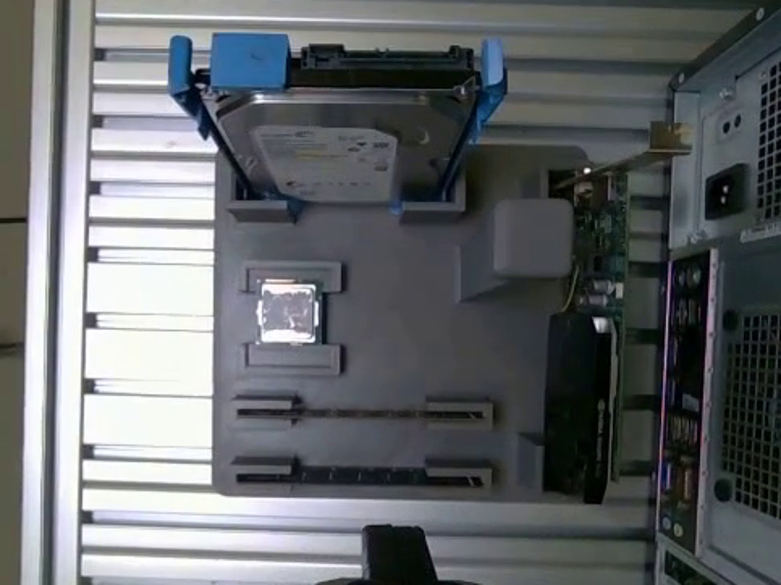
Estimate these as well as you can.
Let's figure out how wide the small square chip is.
0.034 m
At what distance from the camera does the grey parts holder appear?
0.370 m
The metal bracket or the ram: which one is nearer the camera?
the metal bracket
